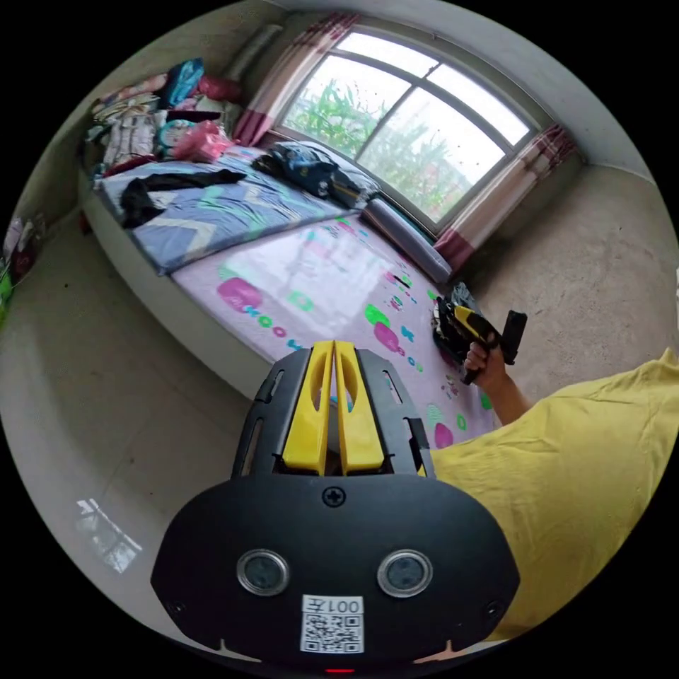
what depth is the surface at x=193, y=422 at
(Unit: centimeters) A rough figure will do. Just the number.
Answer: 87
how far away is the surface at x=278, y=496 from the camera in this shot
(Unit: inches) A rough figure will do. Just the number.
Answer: 2
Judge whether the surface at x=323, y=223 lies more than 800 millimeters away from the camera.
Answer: Yes.
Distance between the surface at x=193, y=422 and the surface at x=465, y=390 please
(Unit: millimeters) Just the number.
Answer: 1566
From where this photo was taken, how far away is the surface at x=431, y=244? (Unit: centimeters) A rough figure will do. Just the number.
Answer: 183
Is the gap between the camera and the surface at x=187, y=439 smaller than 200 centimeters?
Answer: Yes.
